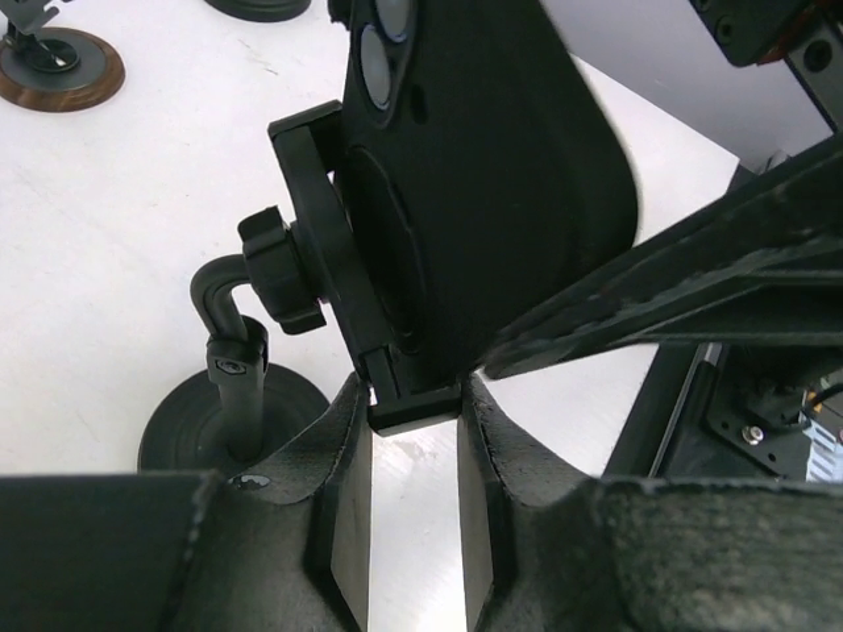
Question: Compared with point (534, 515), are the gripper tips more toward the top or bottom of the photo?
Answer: The gripper tips are closer to the top edge than point (534, 515).

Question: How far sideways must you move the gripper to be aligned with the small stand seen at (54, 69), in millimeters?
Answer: About 283 millimeters left.

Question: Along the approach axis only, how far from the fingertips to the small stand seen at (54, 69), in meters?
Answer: Around 0.319 meters forward.

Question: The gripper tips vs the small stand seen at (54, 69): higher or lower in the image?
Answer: In the image, the gripper tips appear lower than the small stand seen at (54, 69).

